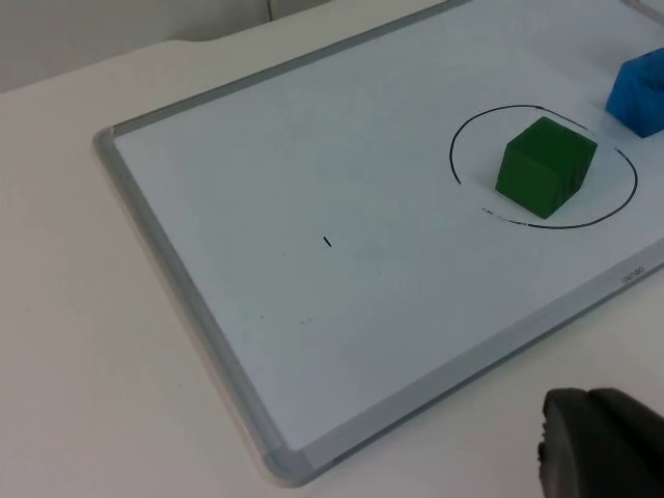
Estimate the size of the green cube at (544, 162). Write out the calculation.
Actual size ≈ 6.9 cm
Edges: (523, 207), (563, 126)
Size in the image = √((563 - 523)² + (207 - 126)²) = 90 px
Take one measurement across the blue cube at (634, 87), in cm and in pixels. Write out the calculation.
Actual size ≈ 6.2 cm
Edges: (634, 59), (634, 132)
Size in the image = 132 - 59 = 73 px
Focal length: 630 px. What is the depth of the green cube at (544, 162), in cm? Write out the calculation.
Distance from the camera = focal length · actual size / size in the image = 630 · 6.9 / 90 = 48.3 cm
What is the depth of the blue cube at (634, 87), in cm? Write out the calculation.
Distance from the camera = focal length · actual size / size in the image = 630 · 6.2 / 73 = 53.5 cm
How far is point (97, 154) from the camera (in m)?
0.588
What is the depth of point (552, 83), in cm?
62.4
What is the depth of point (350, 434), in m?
0.403
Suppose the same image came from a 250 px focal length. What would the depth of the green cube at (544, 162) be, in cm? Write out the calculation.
Distance from the camera = focal length · actual size / size in the image = 250 · 6.9 / 90 = 19.2 cm
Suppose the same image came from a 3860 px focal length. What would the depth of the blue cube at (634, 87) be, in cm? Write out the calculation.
Distance from the camera = focal length · actual size / size in the image = 3860 · 6.2 / 73 = 327.8 cm
